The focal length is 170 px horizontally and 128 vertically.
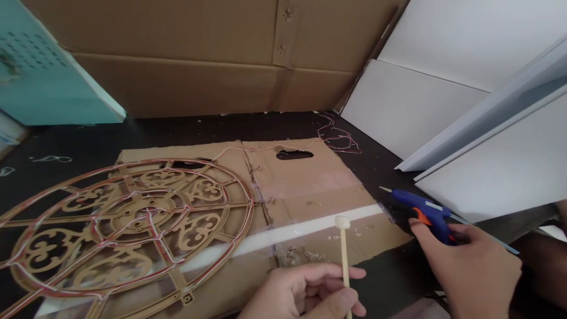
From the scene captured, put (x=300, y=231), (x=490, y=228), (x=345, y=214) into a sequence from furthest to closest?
(x=490, y=228) > (x=345, y=214) > (x=300, y=231)

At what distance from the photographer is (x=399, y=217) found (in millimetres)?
268

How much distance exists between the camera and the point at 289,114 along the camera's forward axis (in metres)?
0.575

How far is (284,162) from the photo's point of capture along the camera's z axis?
34.8cm

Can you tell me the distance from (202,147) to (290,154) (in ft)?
0.594

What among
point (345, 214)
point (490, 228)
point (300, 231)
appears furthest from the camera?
point (490, 228)

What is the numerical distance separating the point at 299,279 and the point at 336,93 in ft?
2.032

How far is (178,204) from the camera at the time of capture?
0.848 ft

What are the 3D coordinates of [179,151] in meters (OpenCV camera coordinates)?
(-0.197, -0.019, 0.341)

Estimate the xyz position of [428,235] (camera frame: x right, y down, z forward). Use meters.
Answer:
(0.202, 0.140, 0.208)

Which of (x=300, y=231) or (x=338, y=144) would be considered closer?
(x=300, y=231)

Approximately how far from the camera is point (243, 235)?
0.215 m

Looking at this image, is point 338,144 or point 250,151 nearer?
point 250,151

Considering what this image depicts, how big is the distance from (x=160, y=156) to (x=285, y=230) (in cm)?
27.9

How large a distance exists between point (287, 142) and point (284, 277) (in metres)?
0.329

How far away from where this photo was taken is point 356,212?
0.267 metres

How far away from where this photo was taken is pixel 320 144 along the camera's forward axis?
425 mm

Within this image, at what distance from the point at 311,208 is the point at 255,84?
15.81 inches

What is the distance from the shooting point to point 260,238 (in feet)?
0.710

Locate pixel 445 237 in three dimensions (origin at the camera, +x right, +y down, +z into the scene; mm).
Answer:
(235, 150, 215)

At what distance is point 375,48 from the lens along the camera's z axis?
17.05 inches

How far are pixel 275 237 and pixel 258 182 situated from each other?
4.67 inches
